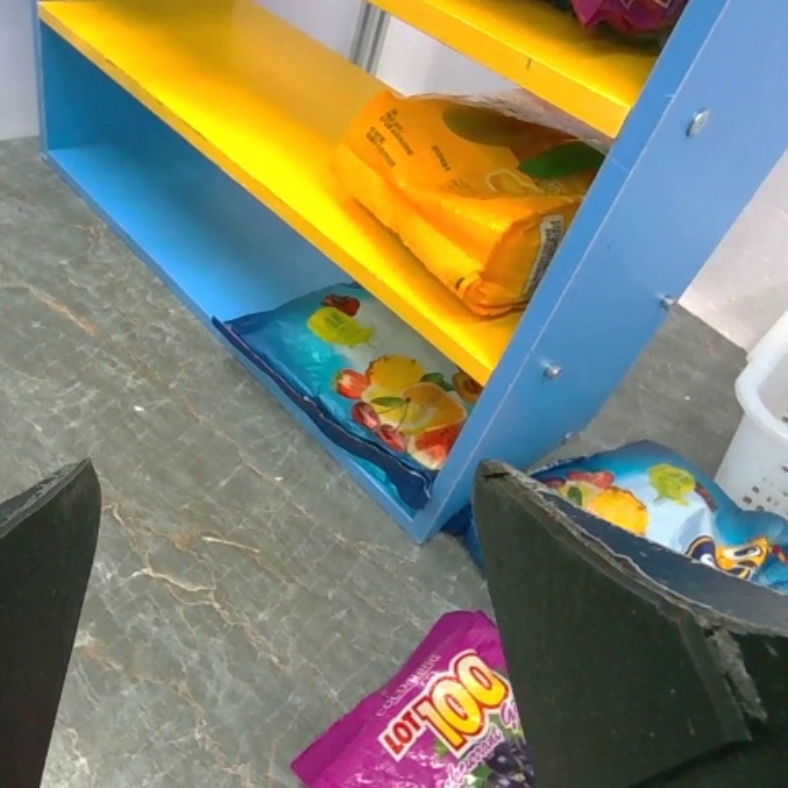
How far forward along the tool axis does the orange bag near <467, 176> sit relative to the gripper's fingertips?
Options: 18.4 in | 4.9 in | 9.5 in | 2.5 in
9.5 in
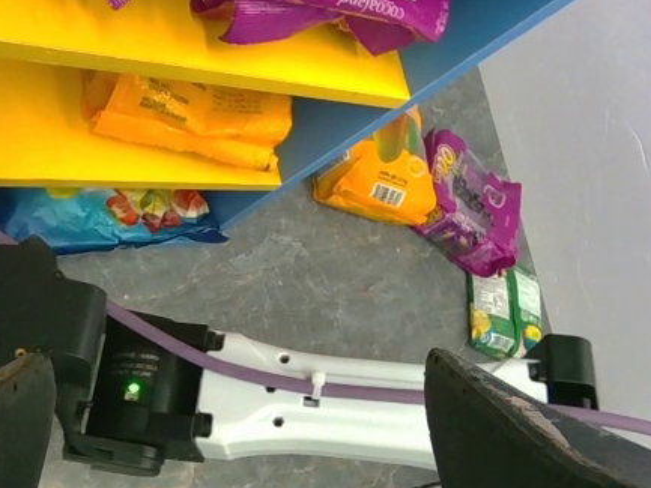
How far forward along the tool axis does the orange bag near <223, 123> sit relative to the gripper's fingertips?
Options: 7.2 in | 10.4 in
10.4 in
